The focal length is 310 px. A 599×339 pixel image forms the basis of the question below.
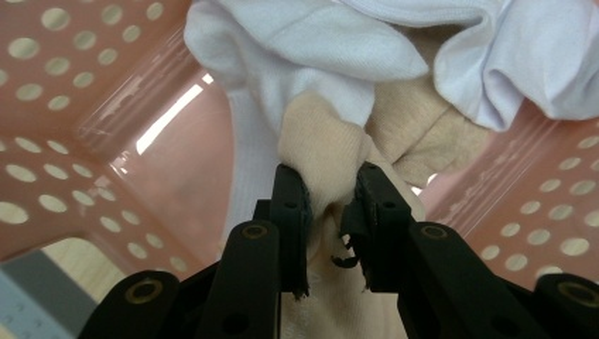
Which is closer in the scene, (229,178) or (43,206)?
(43,206)

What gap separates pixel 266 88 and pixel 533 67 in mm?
143

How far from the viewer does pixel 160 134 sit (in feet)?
0.530

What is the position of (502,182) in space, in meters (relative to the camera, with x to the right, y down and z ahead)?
(0.115, 0.008, 0.174)

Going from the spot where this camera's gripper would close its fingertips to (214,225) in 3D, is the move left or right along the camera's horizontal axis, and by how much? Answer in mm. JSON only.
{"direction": "left", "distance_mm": 55}

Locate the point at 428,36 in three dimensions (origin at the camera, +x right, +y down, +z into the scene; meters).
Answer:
(0.063, -0.065, 0.149)

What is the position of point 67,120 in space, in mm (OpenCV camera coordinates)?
(-113, -24, 147)

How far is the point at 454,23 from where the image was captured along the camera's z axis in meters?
0.132

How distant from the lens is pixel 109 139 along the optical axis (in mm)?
159

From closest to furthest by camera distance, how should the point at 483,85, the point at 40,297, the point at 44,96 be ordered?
the point at 40,297 < the point at 44,96 < the point at 483,85

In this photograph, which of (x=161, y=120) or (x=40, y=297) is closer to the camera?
(x=40, y=297)

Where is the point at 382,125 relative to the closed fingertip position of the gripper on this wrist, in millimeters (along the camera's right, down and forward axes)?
(29, -28, 30)

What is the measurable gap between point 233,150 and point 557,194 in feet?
0.531

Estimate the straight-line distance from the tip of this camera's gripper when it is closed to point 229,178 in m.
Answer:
0.068

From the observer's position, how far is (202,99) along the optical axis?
163 mm

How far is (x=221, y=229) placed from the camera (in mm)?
163

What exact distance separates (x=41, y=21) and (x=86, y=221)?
0.236 feet

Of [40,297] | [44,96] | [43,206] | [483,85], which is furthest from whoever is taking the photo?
[483,85]

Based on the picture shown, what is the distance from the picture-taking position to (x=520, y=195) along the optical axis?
0.538ft

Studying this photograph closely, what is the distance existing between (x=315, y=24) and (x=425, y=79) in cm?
6.9

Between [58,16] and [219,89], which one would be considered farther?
[219,89]

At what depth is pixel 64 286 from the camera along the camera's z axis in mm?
87

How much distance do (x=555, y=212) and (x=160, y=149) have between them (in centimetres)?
19.4

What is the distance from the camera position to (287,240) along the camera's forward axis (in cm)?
7.9

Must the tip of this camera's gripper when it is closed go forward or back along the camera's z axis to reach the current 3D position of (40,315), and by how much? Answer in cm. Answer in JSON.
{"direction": "back", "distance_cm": 3.6}

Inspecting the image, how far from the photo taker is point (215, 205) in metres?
0.163

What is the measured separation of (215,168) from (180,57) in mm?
62
